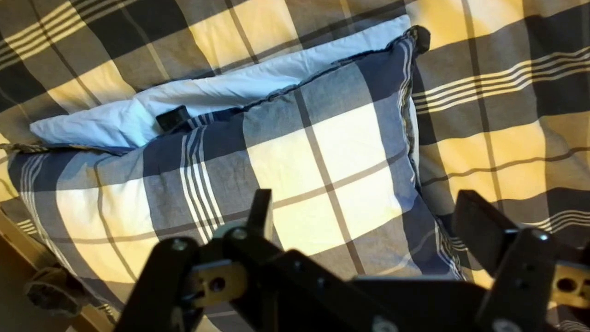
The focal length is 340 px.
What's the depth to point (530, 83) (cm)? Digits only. 50.8
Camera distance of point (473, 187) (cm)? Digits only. 61.6
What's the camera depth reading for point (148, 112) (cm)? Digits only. 57.3
